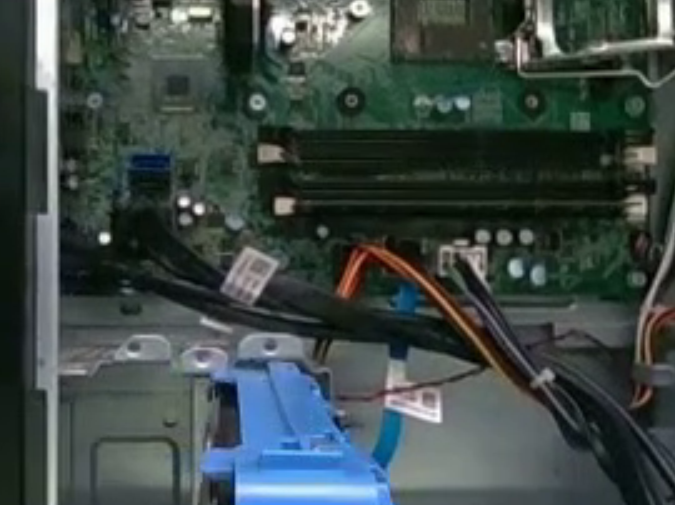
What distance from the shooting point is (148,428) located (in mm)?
415

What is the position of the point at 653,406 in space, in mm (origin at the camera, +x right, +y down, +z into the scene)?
(126, 62, 414)

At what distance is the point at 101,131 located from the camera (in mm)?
403

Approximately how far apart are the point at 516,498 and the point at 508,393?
4.5 centimetres

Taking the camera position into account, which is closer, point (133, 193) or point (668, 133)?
point (133, 193)

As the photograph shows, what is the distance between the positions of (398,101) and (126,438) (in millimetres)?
183

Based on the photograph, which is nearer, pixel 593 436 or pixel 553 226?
pixel 593 436

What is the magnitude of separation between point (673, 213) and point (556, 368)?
0.335 feet

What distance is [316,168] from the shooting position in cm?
40.2

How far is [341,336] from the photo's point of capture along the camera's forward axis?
36.7cm

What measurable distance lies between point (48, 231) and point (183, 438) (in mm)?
189

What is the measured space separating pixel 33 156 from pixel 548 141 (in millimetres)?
239

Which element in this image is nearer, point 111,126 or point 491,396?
point 111,126

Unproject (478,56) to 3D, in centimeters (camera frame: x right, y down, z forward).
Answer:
(5.8, -8.2, 42.5)

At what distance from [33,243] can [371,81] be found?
207 millimetres

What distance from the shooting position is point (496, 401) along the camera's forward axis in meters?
0.440

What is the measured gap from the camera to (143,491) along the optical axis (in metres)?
0.414

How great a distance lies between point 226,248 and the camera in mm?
406

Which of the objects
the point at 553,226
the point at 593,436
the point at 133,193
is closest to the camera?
the point at 593,436

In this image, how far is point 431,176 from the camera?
410mm

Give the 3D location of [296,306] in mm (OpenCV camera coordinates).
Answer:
(-15, 19, 346)

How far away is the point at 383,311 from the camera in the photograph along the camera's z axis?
0.366 meters

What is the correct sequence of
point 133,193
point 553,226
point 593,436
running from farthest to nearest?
point 553,226 > point 133,193 > point 593,436
